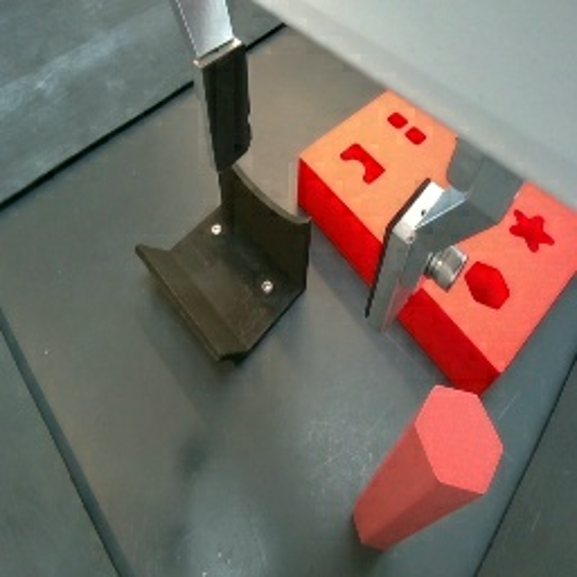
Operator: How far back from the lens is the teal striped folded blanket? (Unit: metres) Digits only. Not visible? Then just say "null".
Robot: null
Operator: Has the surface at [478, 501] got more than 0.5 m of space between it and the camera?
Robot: Nope.
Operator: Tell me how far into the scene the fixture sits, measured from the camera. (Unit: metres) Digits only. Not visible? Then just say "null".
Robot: 0.339
